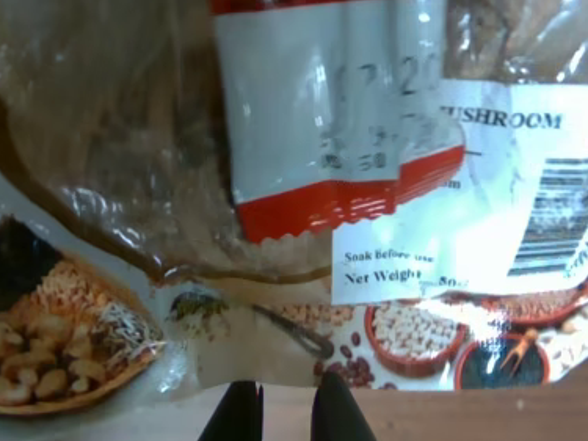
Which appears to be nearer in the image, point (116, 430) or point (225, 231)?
point (225, 231)

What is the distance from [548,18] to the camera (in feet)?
0.231

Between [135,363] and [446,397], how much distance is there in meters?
0.106

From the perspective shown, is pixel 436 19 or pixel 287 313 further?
pixel 287 313

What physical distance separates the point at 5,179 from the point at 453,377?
8.8cm

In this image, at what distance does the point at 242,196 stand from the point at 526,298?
0.193 feet

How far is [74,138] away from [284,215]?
3.5cm

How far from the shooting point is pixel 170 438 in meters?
0.148

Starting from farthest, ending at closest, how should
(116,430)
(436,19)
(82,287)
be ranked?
(116,430) > (82,287) > (436,19)

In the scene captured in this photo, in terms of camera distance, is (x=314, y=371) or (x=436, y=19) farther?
(x=314, y=371)

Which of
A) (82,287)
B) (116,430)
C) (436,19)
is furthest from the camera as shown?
(116,430)

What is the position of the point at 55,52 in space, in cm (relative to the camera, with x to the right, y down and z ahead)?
(-3.5, -2.5, 7.4)

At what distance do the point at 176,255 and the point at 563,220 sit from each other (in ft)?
0.204

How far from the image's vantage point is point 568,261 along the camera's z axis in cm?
8.6

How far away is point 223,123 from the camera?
7.4 centimetres

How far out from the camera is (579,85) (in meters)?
0.074

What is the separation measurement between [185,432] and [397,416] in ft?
0.214

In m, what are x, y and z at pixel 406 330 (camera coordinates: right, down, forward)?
(0.021, 0.020, 0.094)

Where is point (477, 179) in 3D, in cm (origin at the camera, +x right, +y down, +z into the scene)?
(2.7, -0.6, 7.7)

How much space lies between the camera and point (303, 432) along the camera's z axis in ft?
0.513

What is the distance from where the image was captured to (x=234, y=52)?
67 mm

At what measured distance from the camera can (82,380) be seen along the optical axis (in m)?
0.089

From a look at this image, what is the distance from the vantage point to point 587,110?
0.075m
